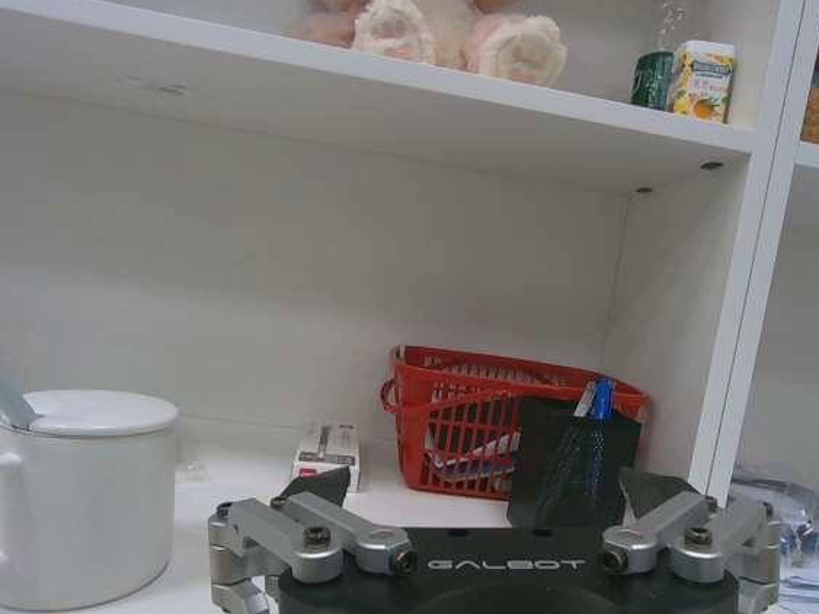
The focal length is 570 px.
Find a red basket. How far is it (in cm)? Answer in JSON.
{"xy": [454, 408], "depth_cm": 49.9}
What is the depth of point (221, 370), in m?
0.650
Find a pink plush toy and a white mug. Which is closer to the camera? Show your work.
Pink plush toy: pixel (457, 31), depth: about 51.1 cm
White mug: pixel (89, 475), depth: about 28.2 cm
Comparison: 28.2 < 51.1
Closer to the camera: white mug
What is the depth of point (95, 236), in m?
0.619
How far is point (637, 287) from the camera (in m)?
0.624
